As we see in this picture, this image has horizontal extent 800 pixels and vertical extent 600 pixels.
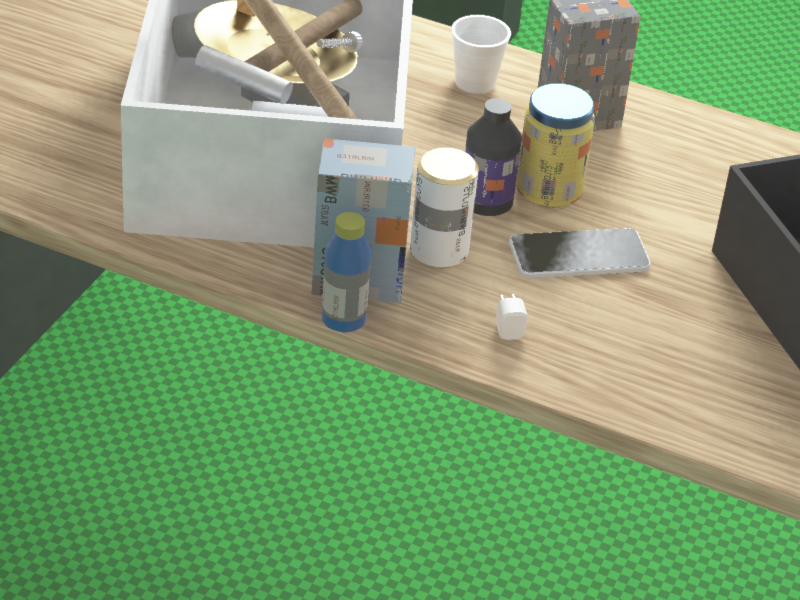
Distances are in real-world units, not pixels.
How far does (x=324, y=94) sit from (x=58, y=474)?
2.856 feet

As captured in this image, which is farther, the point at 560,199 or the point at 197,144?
the point at 560,199

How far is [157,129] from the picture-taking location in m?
2.119

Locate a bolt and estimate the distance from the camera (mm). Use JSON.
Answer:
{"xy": [344, 42], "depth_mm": 2313}

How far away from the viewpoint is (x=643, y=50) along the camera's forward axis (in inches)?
148.62

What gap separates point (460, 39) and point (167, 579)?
2.724 ft

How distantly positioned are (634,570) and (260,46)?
0.926m

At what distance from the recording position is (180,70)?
2460 millimetres

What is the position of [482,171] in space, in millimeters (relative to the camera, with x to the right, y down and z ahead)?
(93, -145, 2241)

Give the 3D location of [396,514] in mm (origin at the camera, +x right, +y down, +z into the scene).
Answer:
(-5, 301, 2790)

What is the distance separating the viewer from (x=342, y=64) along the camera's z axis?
231.7 cm

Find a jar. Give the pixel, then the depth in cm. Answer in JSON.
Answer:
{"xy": [555, 145], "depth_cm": 223.6}

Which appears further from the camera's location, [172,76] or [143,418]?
[143,418]

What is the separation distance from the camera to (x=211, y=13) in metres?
2.335

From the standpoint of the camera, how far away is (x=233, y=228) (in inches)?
86.59

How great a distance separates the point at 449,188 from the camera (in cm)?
212.3

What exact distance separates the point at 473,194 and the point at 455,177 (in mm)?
38

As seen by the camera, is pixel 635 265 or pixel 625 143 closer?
pixel 635 265

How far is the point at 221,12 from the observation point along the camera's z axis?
2.347 metres
